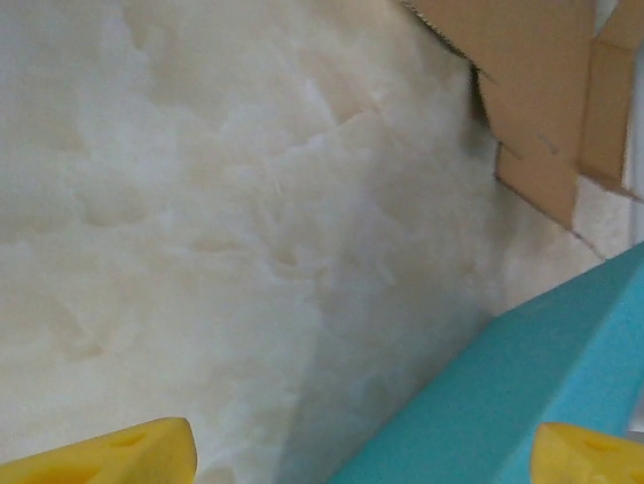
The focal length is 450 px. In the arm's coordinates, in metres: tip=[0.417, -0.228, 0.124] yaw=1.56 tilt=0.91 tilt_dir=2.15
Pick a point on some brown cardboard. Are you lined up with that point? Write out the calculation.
Brown cardboard: pixel (556, 80)
Where the gripper would land if it went straight down: (155, 371)
Gap right in the image ≈ 0.338 m
Gap up in the image ≈ 0.211 m
Image right, in the arm's axes = (cos(yaw), sin(yaw)) = (cos(1.56), sin(1.56)) = (0.011, 1.000)
Image up, in the arm's axes = (-sin(yaw), cos(yaw)) = (-1.000, 0.011)
Move = gap right · image right + gap up · image up = 0.338 · (0.011, 1.000) + 0.211 · (-1.000, 0.011) = (-0.207, 0.340) m
New position = tip + move = (0.417, -0.228) + (-0.207, 0.340) = (0.210, 0.112) m
Length of the move = √((-0.207)² + 0.340²) = 0.398 m
Lined up (within 0.02 m)? 0.398 ≥ 0.02, so no
